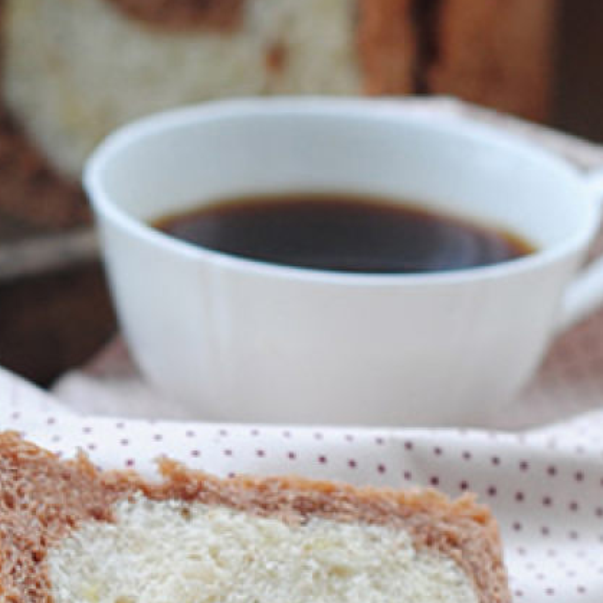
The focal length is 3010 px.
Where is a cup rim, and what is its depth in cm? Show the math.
Pixel: (334, 110)
Edges: (87, 167), (597, 209)
Span in the image = √((597 − 87)² + (209 − 167)²) = 512 px
True span ≈ 11.0 cm
Distance = focal length × true span / span in the image = 3010 × 11.0 / 512 = 64.7 cm
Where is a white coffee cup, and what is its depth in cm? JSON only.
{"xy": [359, 315], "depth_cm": 60.2}
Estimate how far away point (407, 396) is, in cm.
61.9
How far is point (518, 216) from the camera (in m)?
0.651
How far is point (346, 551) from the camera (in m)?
0.540
